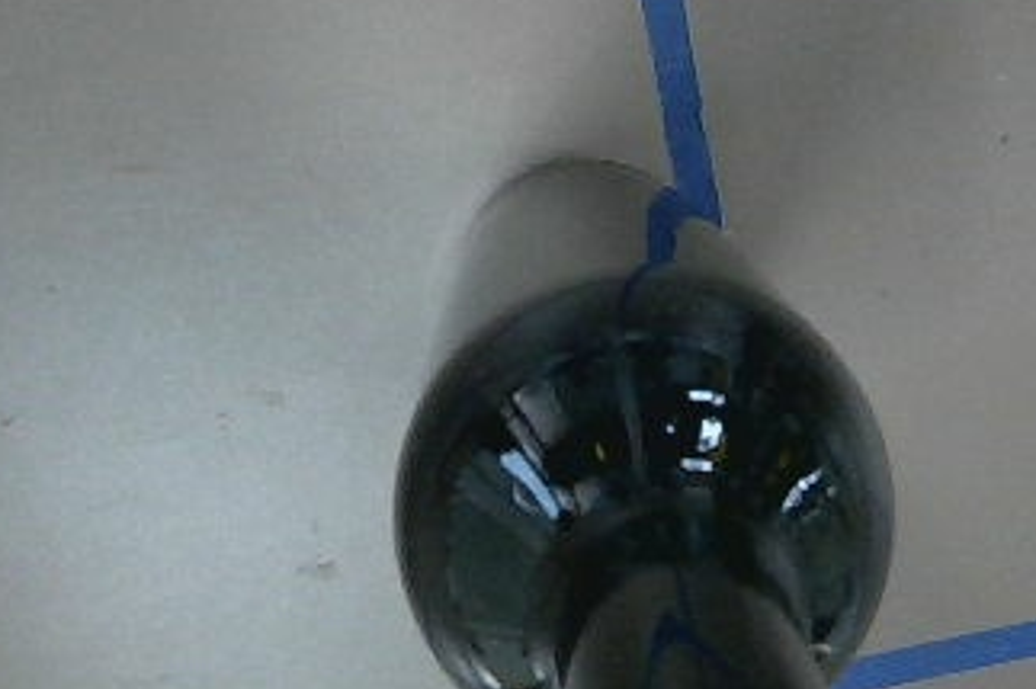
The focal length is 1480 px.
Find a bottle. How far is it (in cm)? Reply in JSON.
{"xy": [649, 507], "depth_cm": 18.1}
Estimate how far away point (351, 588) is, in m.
0.371
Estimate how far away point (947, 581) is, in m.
0.379
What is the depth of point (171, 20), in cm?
34.1
